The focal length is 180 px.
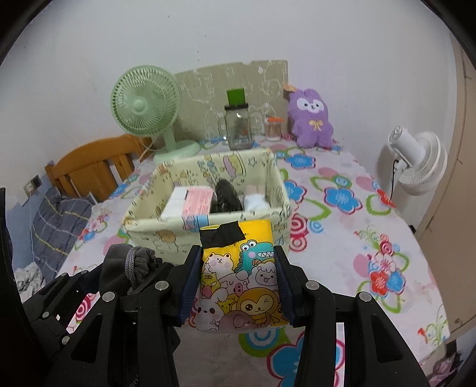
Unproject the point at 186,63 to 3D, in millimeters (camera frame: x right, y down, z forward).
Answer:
(-177, -497, 490)

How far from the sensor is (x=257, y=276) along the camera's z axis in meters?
0.098

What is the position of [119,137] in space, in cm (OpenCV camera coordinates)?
(-51.0, -28.6, 63.6)

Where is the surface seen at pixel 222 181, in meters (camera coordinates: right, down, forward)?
(-0.021, -0.036, 0.289)

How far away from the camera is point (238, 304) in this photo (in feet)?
0.294

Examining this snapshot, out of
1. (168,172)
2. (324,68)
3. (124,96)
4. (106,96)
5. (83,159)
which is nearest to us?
(168,172)

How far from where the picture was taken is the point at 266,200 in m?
0.280

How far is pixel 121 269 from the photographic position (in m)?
0.118

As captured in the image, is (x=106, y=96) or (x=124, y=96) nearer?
(x=124, y=96)

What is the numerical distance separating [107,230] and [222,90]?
566mm

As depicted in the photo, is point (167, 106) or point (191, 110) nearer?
point (167, 106)

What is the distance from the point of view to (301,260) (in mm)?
232

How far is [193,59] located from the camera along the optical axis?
483 millimetres

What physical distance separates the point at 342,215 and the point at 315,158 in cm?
22.7

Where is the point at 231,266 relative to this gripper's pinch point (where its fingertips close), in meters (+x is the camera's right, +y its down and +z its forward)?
(-0.005, 0.001, -0.023)

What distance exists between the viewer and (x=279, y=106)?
582 mm

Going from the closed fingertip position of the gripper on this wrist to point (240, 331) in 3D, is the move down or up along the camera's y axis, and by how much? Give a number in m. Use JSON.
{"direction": "down", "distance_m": 0.034}

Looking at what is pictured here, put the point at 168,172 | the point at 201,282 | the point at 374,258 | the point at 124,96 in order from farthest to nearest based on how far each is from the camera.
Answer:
the point at 124,96 → the point at 168,172 → the point at 374,258 → the point at 201,282

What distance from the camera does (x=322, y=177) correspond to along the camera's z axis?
1.255 feet

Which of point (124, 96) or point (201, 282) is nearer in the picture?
point (201, 282)

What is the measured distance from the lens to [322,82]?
0.498 metres

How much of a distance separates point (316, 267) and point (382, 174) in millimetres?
809

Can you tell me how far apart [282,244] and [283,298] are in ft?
0.408

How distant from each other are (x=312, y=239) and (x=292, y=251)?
0.039 m

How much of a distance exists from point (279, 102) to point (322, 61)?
0.236 metres

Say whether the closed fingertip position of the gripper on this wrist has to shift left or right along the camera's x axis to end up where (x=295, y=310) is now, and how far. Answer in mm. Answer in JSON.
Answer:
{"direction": "right", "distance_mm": 24}

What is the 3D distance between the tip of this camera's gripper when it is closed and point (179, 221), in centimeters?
7.9
